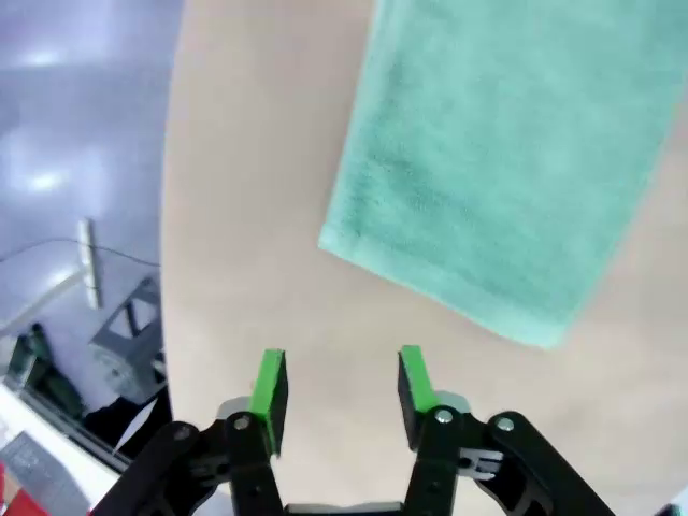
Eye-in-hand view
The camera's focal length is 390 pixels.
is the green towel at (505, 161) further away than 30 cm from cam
nope
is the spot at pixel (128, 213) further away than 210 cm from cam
nope
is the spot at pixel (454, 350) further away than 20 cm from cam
yep
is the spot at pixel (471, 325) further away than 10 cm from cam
yep
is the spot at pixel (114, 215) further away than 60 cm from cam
yep
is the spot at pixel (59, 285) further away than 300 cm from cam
nope
